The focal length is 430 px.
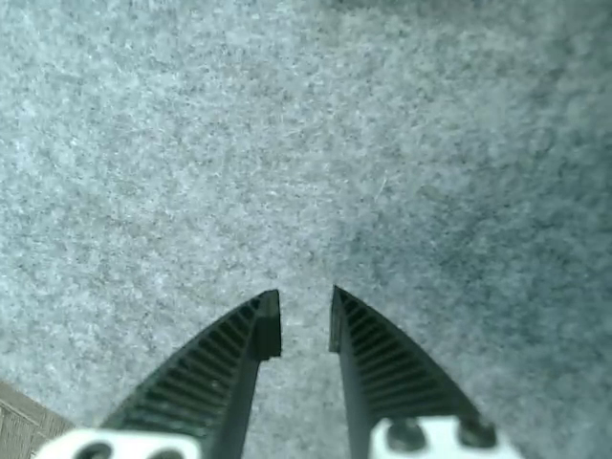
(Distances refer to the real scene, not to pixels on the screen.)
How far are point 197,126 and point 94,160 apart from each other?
1.83 inches

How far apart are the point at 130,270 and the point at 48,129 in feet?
0.21

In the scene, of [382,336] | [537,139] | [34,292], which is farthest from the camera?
[34,292]

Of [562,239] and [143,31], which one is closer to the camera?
[562,239]

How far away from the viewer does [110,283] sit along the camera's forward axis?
0.574 feet

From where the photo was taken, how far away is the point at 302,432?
0.16 metres

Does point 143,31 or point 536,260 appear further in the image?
point 143,31

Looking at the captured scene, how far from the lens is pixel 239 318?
115 mm

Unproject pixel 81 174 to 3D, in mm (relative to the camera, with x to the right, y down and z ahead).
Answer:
(-87, -22, 170)

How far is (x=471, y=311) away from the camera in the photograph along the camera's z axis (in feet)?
0.45

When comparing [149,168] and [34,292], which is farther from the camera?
[34,292]

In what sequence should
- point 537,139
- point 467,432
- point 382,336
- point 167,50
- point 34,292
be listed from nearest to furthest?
1. point 467,432
2. point 382,336
3. point 537,139
4. point 167,50
5. point 34,292

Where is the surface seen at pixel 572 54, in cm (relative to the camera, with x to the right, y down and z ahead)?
(7.3, -4.8, 11.7)

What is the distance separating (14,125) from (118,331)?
0.09 meters

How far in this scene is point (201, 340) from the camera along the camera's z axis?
0.343 feet

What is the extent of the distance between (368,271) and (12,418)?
54.96 inches

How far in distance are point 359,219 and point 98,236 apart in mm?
105

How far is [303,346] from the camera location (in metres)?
0.15

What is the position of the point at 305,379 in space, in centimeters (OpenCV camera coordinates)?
(0.1, 5.4, 15.6)

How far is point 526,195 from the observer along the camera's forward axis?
0.416ft

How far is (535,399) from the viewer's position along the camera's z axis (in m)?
0.13

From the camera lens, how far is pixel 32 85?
0.554 feet

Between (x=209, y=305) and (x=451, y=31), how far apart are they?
122mm
